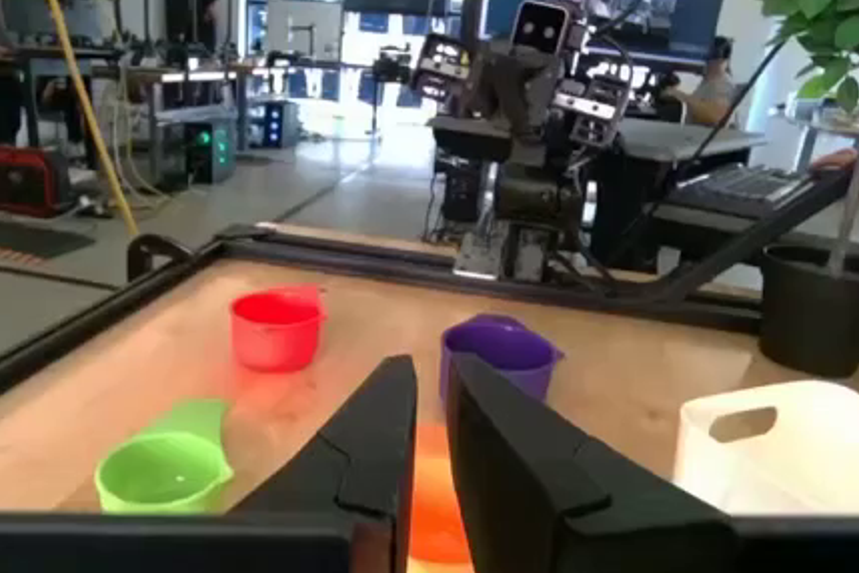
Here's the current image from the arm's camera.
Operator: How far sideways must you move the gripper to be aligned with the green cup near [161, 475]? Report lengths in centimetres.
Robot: Left by 13.1 centimetres.
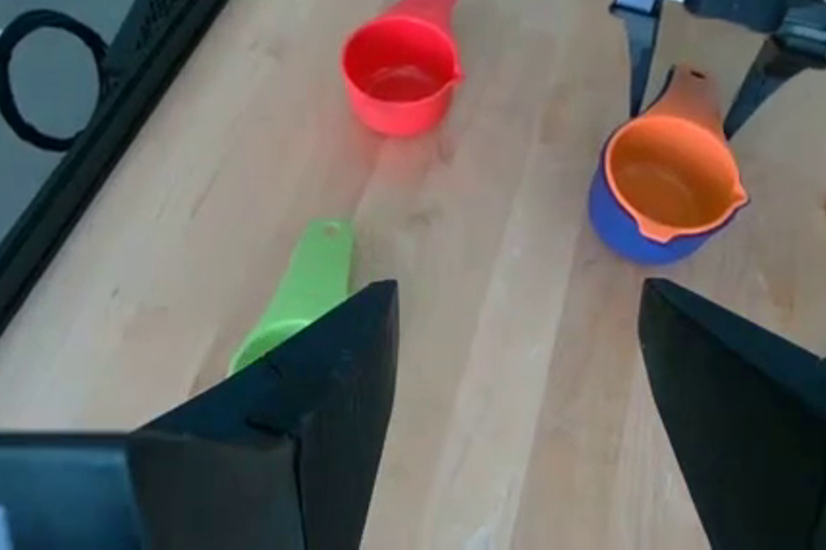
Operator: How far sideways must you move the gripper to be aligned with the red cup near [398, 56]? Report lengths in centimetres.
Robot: Left by 5.9 centimetres.
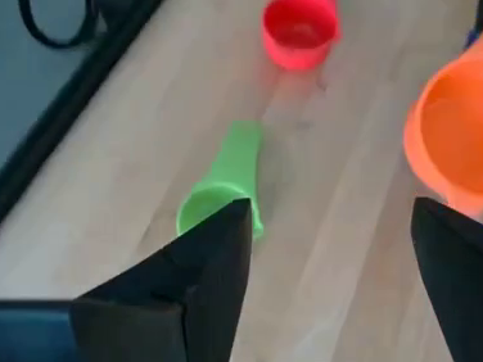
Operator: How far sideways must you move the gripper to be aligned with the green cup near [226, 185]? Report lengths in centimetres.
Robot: Left by 7.1 centimetres.
